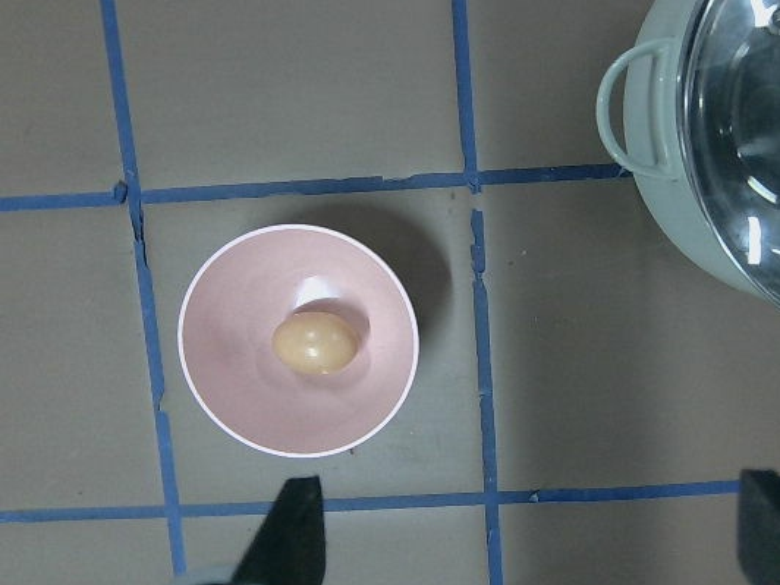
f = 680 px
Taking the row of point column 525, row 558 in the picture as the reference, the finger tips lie above it.
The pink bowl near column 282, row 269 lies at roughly 46.8 centimeters from the camera.
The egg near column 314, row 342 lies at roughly 44.4 centimeters from the camera.
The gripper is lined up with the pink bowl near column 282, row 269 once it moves 14.6 centimeters left and 0.9 centimeters up.
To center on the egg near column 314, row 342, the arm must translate left.
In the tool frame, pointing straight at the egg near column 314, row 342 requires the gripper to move down.
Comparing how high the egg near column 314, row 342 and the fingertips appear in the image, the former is higher.
